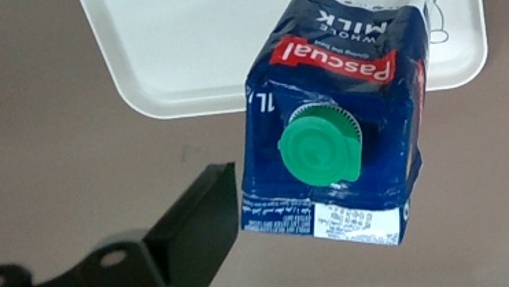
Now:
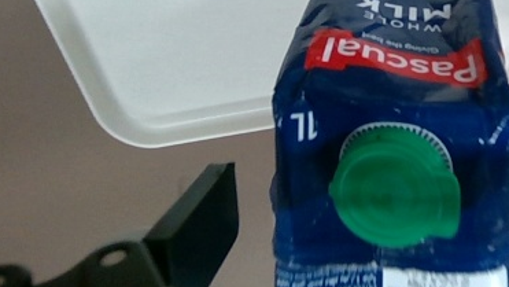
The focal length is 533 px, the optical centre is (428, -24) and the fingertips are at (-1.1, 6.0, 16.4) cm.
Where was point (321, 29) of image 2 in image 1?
[286, 36]
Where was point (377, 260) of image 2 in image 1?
[311, 197]
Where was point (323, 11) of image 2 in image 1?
[290, 22]
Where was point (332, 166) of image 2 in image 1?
[281, 130]
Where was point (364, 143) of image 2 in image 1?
[303, 116]
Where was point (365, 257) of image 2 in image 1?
[302, 194]
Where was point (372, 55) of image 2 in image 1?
[318, 57]
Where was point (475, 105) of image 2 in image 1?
[381, 95]
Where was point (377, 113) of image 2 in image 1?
[315, 97]
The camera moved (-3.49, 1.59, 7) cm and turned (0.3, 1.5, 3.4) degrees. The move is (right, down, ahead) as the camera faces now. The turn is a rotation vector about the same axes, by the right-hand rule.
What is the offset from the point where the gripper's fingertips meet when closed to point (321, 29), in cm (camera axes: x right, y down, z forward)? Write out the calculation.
Same point in image 1: (286, 36)
Lens distortion: small
Corrected for the turn = (286, 36) rotated by (-0.3, -1.5, -3.4) degrees = (275, 48)
Disparity in x = 275 - 321 = -46 px
Pixels from centre = 275 - 428 = -153 px
Depth = (focal length × move right - pixels from centre × move ahead) / disparity = (533 × (-3.49) - (-153) × 7) / (-46) = (-1860.17 - (-1071)) / (-46) = -789.17 / (-46) = 17.2 cm
Right of the camera = (x - centre x) × depth / focal length = (321 - 428) × 17.2 / 533 = -3.5 cm
Down from the camera = (y - centre y) × depth / focal length = (29 - (-24)) × 17.2 / 533 = 1.7 cm
From the fingertips = (right, down, depth) - fingertips = (-3.5, 1.7, 17.2) - (-1.1, 6.0, 16.4) = (-2.4, -4.3, 0.8) cm
Is that point where the fingertips would close? no
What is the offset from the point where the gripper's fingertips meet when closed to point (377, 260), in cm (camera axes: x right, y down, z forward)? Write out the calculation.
Same point in image 1: (311, 197)
Lens distortion: small
Corrected for the turn = (311, 197) rotated by (-0.3, -1.5, -3.4) degrees = (310, 209)
Disparity in x = 310 - 377 = -67 px
Pixels from centre = 310 - 428 = -118 px
Depth = (focal length × move right - pixels from centre × move ahead) / disparity = (533 × (-3.49) - (-118) × 7) / (-67) = (-1860.17 - (-826)) / (-67) = -1034.17 / (-67) = 15.4 cm
Right of the camera = (x - centre x) × depth / focal length = (377 - 428) × 15.4 / 533 = -1.5 cm
Down from the camera = (y - centre y) × depth / focal length = (260 - (-24)) × 15.4 / 533 = 8.2 cm
From the fingertips = (right, down, depth) - fingertips = (-1.5, 8.2, 15.4) - (-1.1, 6.0, 16.4) = (-0.4, 2.2, -1.0) cm
Is that point where the fingertips would close? no
